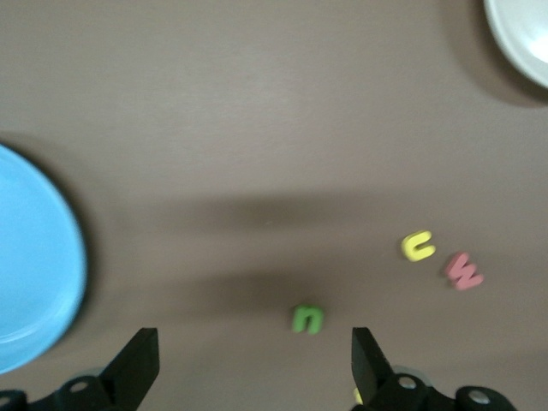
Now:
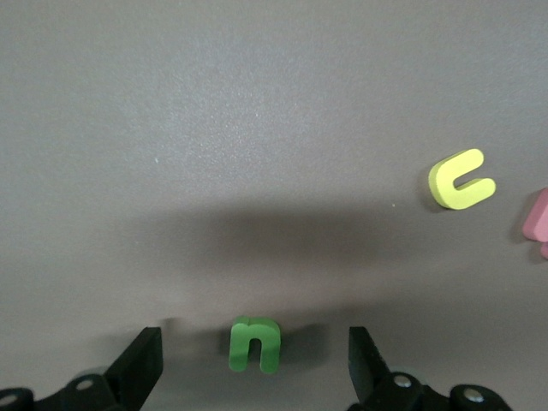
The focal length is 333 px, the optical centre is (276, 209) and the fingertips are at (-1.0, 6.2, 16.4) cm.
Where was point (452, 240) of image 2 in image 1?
[408, 275]
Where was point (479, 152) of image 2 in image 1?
[429, 233]
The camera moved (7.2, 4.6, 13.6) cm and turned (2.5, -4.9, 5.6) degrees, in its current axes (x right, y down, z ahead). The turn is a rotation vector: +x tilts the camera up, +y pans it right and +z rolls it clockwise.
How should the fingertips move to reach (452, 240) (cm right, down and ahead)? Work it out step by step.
Match in image 1: (408, 275)
Lens distortion: small
Without the rotation = (408, 275) rotated by (-2.5, 4.9, -5.6) degrees = (450, 278)
Shift in y = 278 - 240 = 38 px
Pixels from centre = 278 - 209 = 69 px
Depth = (focal length * move down - pixels from centre * move ahead) / shift = (333 * 4.6 - 69 * 13.6) / 38 = (1531.8 - 938.4) / 38 = 593.4 / 38 = 15.6 cm
Right of the camera = (x - centre x) * depth / focal length = (452 - 276) * 15.6 / 333 = 8.2 cm
Down from the camera = (y - centre y) * depth / focal length = (240 - 209) * 15.6 / 333 = 1.5 cm
Offset = (right, down, depth) - fingertips = (8.2, 1.5, 15.6) - (-1.0, 6.2, 16.4) = (9.2, -4.7, -0.8) cm
Is that point where the fingertips would close? no
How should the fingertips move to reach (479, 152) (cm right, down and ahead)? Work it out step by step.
Match in image 1: (429, 233)
Lens distortion: small
Without the rotation = (429, 233) rotated by (-2.5, 4.9, -5.6) degrees = (468, 232)
Shift in y = 232 - 152 = 80 px
Pixels from centre = 232 - 209 = 23 px
Depth = (focal length * move down - pixels from centre * move ahead) / shift = (333 * 4.6 - 23 * 13.6) / 80 = (1531.8 - 312.8) / 80 = 1219 / 80 = 15.2 cm
Right of the camera = (x - centre x) * depth / focal length = (479 - 276) * 15.2 / 333 = 9.3 cm
Down from the camera = (y - centre y) * depth / focal length = (152 - 209) * 15.2 / 333 = -2.6 cm
Offset = (right, down, depth) - fingertips = (9.3, -2.6, 15.2) - (-1.0, 6.2, 16.4) = (10.3, -8.8, -1.2) cm
Is that point where the fingertips would close? no
